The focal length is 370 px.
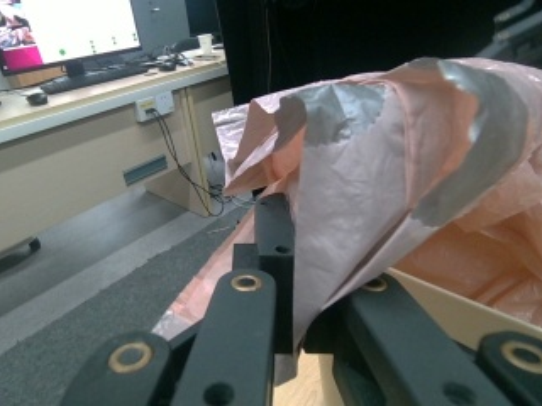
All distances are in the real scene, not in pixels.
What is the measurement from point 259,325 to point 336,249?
0.083ft

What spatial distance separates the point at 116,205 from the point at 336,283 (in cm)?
221.1

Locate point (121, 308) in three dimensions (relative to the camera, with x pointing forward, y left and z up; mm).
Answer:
(1372, 574, -405)

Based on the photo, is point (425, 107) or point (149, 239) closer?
point (425, 107)

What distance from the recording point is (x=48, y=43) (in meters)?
1.437

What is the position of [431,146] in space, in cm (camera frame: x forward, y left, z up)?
(7.7, -3.3, 1.2)

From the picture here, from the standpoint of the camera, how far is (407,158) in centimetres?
7.7

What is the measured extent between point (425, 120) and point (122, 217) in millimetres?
2075

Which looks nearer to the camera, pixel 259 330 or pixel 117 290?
pixel 259 330

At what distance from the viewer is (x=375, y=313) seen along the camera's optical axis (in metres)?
0.066

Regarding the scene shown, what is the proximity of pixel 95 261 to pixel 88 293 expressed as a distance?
0.220m

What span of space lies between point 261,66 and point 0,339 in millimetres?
1423

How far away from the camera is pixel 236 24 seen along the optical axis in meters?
1.379

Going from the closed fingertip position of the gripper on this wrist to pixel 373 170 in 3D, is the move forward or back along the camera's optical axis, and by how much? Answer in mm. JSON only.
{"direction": "back", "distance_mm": 37}

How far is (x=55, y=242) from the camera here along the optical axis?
179.6 centimetres

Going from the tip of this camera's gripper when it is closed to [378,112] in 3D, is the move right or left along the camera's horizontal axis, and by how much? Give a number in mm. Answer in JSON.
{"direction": "right", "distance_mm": 19}

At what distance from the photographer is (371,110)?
0.079m

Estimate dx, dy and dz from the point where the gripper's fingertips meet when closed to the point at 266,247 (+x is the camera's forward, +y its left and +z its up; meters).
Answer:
(-0.028, 0.004, -0.003)

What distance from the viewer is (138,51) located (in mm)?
1737

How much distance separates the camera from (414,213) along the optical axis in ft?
0.255

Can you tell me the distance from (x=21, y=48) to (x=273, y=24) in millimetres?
991

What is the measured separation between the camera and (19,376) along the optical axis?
1.137 metres

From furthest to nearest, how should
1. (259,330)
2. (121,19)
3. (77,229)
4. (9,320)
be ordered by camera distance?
(77,229), (121,19), (9,320), (259,330)

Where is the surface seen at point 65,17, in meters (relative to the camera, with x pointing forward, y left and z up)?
(1.454, 0.847, 0.764)

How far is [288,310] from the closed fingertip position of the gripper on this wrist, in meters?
0.035

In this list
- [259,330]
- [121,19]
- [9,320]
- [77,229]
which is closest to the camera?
[259,330]

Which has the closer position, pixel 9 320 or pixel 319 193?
pixel 319 193
